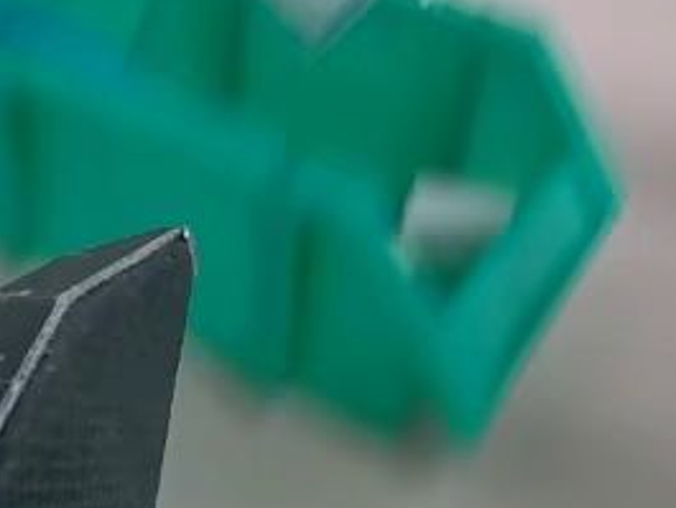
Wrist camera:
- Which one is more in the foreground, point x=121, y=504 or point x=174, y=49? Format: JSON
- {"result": "point x=121, y=504"}
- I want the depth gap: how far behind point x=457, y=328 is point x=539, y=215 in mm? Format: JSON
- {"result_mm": 50}
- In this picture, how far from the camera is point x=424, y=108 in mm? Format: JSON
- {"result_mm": 308}
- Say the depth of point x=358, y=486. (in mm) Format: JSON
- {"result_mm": 246}
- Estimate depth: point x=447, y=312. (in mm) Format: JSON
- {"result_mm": 228}
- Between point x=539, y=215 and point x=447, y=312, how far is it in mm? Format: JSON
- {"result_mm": 63}
